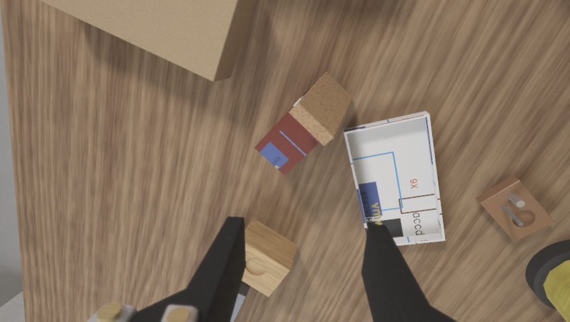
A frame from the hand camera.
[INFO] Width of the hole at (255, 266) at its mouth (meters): 0.028 m
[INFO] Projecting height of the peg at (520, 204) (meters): 0.018 m
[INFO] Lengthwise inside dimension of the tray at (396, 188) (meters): 0.148 m
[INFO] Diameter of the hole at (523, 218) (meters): 0.021 m
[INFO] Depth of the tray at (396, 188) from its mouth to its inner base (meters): 0.012 m
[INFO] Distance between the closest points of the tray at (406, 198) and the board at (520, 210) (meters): 0.039 m
